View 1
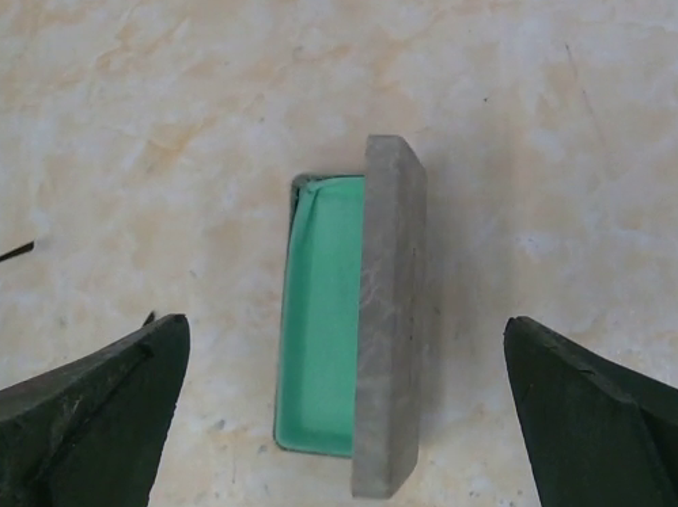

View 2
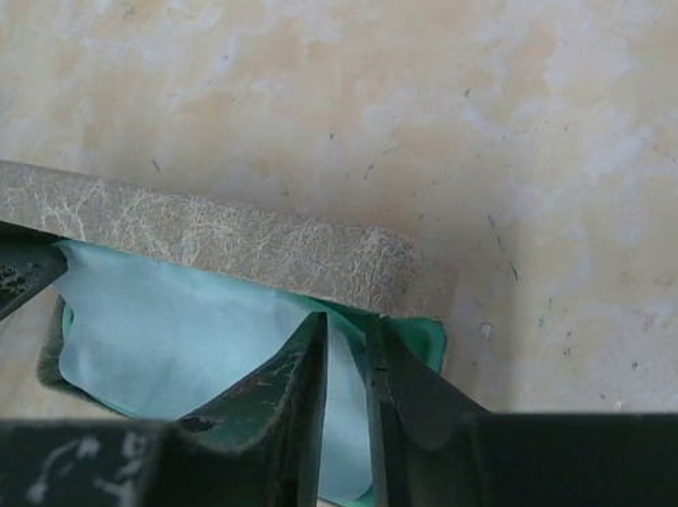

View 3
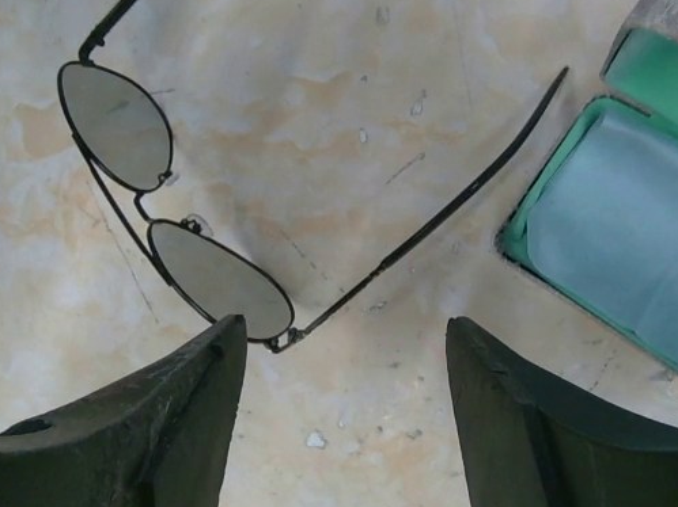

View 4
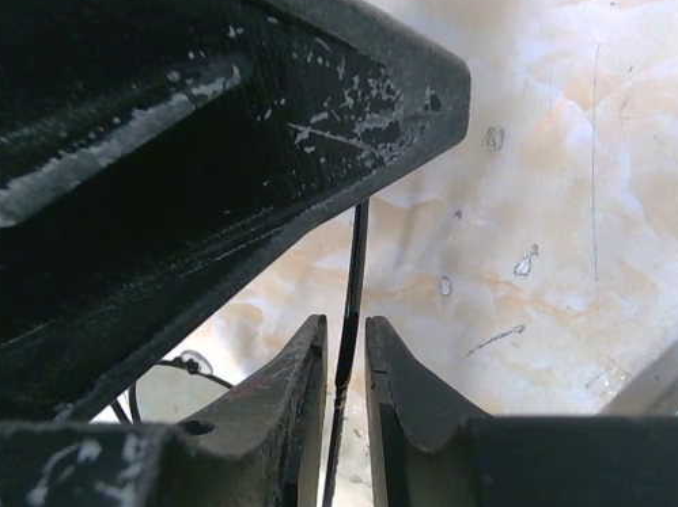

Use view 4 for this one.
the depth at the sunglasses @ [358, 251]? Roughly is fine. It's about 172 mm away.
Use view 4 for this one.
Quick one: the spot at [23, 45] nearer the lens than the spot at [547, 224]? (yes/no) Yes
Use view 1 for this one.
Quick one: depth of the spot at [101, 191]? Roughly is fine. Around 378 mm.
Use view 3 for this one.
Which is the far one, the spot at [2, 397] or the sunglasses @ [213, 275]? Looks like the spot at [2, 397].
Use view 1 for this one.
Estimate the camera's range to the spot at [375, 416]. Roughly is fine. About 220 mm from the camera.
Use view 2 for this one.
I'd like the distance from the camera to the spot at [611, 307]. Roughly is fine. Approximately 159 mm.
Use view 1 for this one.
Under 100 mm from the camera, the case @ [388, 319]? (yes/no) No
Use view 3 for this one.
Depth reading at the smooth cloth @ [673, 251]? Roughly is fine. 173 mm or so.
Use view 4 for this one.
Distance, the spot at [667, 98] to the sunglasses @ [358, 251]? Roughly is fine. Close to 100 mm.
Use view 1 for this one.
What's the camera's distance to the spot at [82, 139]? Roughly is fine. Approximately 389 mm.
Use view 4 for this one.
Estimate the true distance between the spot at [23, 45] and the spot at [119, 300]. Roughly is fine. About 28 mm.
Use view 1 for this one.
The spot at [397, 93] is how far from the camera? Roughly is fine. Roughly 326 mm from the viewpoint.
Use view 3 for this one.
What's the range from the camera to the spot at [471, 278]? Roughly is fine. The spot at [471, 278] sits about 202 mm away.
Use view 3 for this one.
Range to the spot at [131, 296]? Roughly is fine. That's 255 mm.
